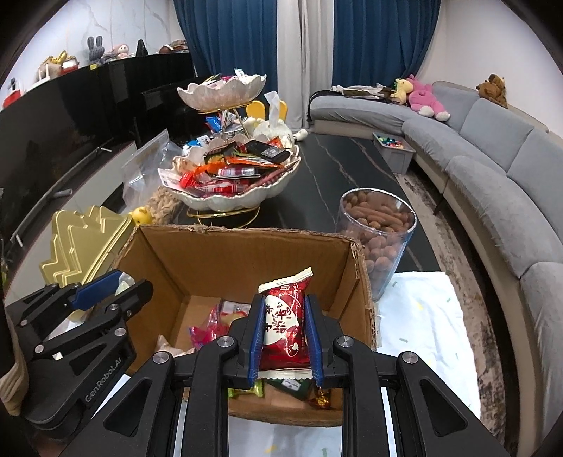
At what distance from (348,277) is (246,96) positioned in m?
0.38

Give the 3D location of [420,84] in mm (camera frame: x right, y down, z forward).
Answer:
(1410, -1640, 1471)

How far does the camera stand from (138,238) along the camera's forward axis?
0.20 metres

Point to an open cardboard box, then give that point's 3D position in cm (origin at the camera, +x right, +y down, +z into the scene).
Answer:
(242, 253), at (-4.1, 1.1, 21.0)

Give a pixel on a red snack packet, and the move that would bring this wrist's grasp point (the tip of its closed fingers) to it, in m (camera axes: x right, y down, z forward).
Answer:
[285,316], offset (-0.001, 0.000, -0.026)

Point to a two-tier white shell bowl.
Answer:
(228, 200)

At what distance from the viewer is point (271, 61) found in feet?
5.39

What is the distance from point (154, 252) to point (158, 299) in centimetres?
6.1

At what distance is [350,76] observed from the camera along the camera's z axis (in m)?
1.73

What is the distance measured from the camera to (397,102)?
5.124 ft

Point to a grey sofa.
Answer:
[492,183]

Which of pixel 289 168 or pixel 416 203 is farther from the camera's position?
pixel 416 203

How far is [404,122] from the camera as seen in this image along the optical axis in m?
1.29

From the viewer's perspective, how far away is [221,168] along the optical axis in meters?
0.35

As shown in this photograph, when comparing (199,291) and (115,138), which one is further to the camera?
(115,138)

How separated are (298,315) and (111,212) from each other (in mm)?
346

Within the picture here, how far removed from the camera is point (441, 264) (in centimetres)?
81.0

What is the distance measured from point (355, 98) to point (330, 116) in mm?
341

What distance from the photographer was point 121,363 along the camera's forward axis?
6.7 centimetres

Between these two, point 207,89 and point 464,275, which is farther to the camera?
point 464,275

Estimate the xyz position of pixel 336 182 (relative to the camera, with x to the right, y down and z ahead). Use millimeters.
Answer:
(135, -154, 537)
